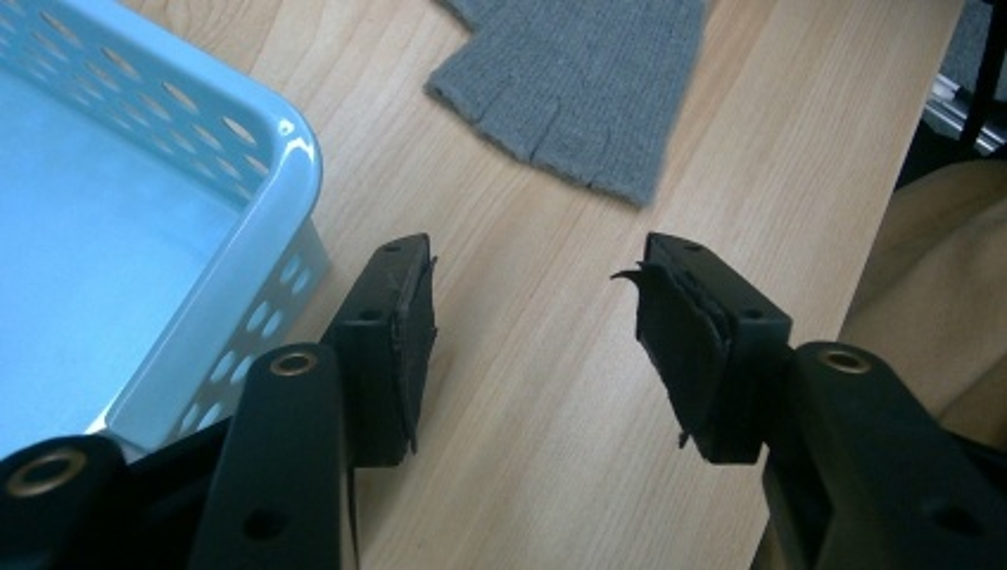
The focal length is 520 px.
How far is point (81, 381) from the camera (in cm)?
15.7
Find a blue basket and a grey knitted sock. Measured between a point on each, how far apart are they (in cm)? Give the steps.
Blue basket: pixel (165, 262), depth ~ 16.8 cm
Grey knitted sock: pixel (564, 79), depth ~ 20.5 cm
Difference across the image ~ 15.4 cm
Depth difference = 20.5 - 16.8 = 3.7 cm
Straight-line distance = sqrt(difference across the image**2 + depth difference**2) = sqrt(15.4**2 + 3.7**2) = 15.8 cm
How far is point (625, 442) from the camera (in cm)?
17.8
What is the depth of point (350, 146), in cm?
18.8
